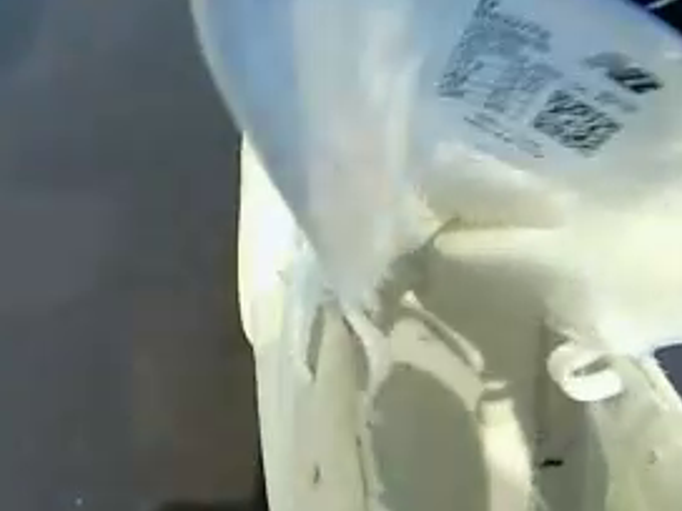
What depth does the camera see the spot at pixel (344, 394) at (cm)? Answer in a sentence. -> In camera coordinates, the spot at pixel (344, 394) has a depth of 15.3 centimetres.
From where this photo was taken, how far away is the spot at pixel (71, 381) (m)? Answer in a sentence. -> Relative to the camera, the spot at pixel (71, 381) sits at a depth of 0.176 metres.
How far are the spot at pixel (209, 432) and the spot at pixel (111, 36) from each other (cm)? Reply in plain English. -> Straight-line distance, the spot at pixel (209, 432) to the spot at pixel (111, 36): 20.8 centimetres.
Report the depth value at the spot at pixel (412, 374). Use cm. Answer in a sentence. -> From where the picture was taken, the spot at pixel (412, 374) is about 15.4 centimetres away.
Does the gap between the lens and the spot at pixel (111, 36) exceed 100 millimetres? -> Yes.
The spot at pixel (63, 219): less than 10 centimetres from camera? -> No.
